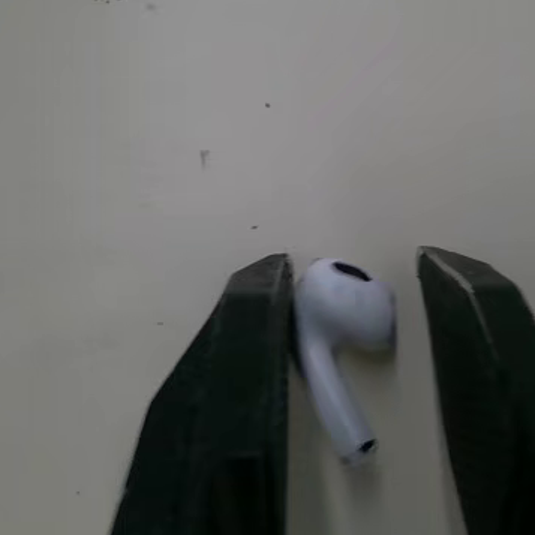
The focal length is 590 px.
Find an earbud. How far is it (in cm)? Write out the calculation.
Pixel: (342, 306)
Endpoints: (344, 263), (344, 460)
Size in the image = 460 - 263 = 197 px
Physical size ≈ 3.0 cm
Depth = focal length * physical size / size in the image = 590 * 3.0 / 197 = 9.0 cm
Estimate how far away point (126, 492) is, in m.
0.06
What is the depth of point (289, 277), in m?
0.10
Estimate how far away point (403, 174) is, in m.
0.11
